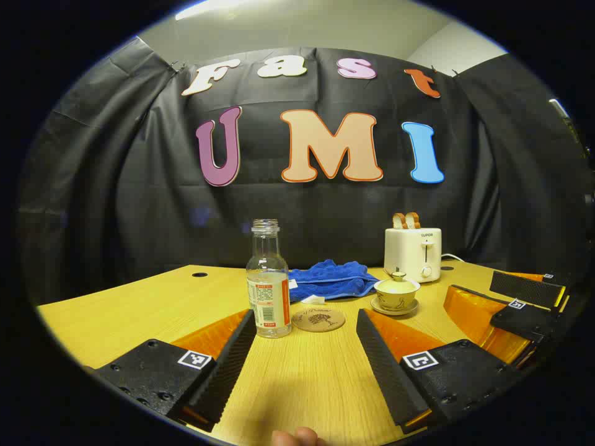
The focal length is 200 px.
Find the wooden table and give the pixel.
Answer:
(308, 378)

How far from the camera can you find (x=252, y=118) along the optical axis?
2.115 ft

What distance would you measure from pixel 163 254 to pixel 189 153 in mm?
490

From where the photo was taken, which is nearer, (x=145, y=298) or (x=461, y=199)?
(x=145, y=298)

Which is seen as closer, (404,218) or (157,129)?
(404,218)

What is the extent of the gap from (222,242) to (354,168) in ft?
1.85

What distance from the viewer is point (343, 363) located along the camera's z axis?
18.8cm

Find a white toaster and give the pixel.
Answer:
(413, 252)

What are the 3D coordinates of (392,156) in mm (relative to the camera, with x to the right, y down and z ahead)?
(341, -279, 627)

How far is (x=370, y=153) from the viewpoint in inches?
24.61

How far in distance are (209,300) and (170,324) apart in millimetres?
148

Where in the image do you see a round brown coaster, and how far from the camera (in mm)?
(318, 319), 318 mm

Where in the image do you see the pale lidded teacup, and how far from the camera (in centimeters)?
[396,292], 28.5 centimeters

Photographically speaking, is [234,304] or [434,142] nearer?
[234,304]

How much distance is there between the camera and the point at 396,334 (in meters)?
0.09

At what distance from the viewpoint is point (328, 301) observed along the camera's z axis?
40.7cm

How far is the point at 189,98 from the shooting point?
0.67m

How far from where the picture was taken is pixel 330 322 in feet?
1.00

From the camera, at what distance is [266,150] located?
25.60 inches

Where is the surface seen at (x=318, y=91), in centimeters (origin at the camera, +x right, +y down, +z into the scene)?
(7.7, -59.9, 63.1)

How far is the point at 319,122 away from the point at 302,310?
26.10 inches

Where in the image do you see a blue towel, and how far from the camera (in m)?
(331,279), 0.446 m
